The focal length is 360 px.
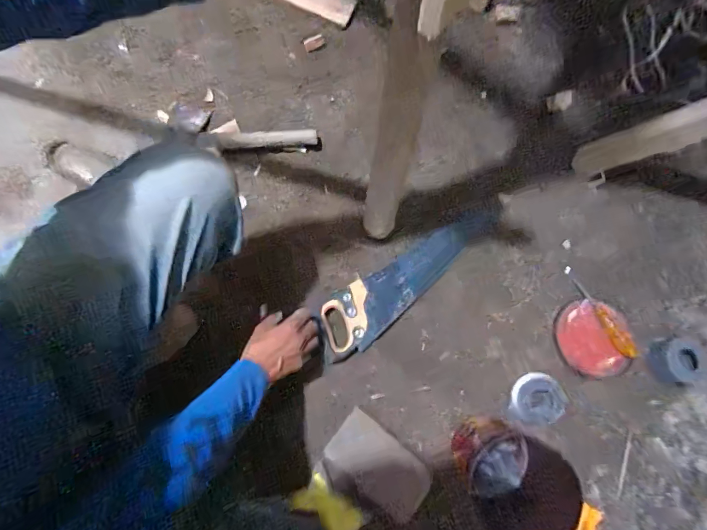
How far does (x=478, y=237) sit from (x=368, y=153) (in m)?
0.291

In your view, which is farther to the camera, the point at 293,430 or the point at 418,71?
the point at 418,71

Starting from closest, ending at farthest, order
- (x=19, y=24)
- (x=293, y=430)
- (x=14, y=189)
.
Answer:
(x=19, y=24), (x=293, y=430), (x=14, y=189)

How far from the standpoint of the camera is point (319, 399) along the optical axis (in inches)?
26.73

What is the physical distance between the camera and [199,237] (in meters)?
0.422

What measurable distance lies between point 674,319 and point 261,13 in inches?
41.23

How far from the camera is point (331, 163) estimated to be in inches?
30.03

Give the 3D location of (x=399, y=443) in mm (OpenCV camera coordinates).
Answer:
(83, 322, 650)

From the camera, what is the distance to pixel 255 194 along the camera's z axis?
2.420 feet

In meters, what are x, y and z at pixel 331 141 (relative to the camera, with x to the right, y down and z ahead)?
(-0.047, -0.264, 0.767)

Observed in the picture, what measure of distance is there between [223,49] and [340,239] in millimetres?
476

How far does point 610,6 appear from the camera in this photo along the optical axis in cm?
79.8

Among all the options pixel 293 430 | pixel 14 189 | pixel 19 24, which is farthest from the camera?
pixel 14 189

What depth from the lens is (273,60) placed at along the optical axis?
782mm

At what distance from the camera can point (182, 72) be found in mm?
757

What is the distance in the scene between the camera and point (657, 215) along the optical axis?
0.742 meters

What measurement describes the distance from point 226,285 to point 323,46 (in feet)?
1.834

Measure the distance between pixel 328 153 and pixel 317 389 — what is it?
479 mm

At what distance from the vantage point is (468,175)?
760 mm

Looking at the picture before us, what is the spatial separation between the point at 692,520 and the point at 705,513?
0.079 feet

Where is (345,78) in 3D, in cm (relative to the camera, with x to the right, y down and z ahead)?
(-1.7, -41.0, 79.6)

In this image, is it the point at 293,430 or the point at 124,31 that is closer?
the point at 293,430
